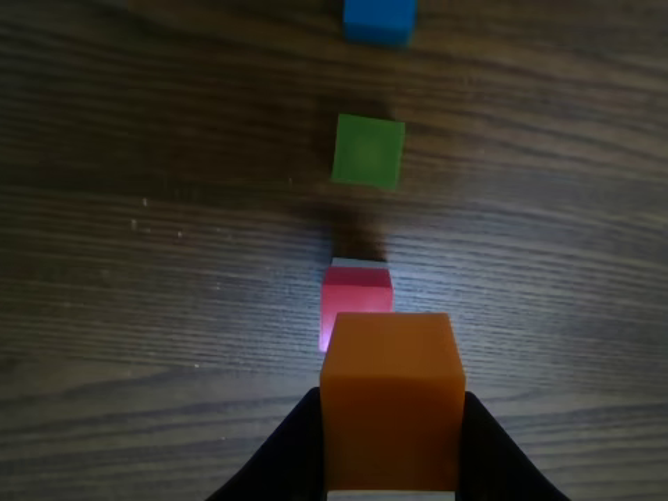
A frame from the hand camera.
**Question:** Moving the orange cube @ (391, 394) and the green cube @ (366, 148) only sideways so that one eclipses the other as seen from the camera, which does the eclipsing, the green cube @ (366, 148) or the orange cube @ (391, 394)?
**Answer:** the orange cube

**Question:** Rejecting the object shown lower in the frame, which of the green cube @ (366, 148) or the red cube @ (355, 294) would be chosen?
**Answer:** the green cube

